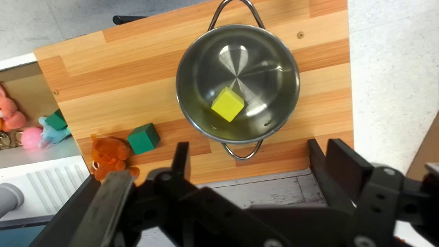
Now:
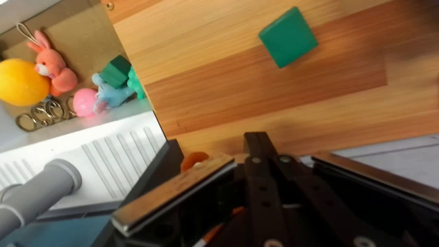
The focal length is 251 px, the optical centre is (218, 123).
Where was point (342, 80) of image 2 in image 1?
[189, 148]
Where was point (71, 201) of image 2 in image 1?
[15, 214]
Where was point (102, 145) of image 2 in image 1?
[43, 175]
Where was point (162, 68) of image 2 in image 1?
[87, 131]
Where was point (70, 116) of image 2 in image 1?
[16, 145]
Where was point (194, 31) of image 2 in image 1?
[108, 113]
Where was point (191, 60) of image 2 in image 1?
[106, 129]
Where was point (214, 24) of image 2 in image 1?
[119, 111]
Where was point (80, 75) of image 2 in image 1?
[29, 116]
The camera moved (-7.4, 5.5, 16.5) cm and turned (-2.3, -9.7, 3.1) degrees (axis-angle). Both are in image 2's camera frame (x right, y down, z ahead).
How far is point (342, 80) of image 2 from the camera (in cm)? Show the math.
In image 1: (189, 148)
Lens distortion: small
With the camera's turn undone = (189, 148) rotated by (2.3, 9.7, -3.1) degrees = (233, 138)
Parallax in x = 233 − 342 = -109 px
Pixels from centre = 233 − 218 = 15 px
Depth = (focal length × move right − pixels from centre × move ahead) / parallax = (251 × (-7.4) − 15 × 16.5) / (-109) = (-1857.4 − 247.5) / (-109) = -2104.9 / (-109) = 19.3 cm
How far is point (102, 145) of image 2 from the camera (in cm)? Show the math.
In image 1: (43, 175)
Lens distortion: small
With the camera's turn undone = (43, 175) rotated by (2.3, 9.7, -3.1) degrees = (103, 168)
Parallax in y = 168 − 145 = 23 px
Pixels from centre = 168 − 123 = 45 px
Depth = (focal length × move down − pixels from centre × move ahead) / parallax = (251 × 5.5 − 45 × 16.5) / 23 = (1380.5 − 742.5) / 23 = 638 / 23 = 27.7 cm
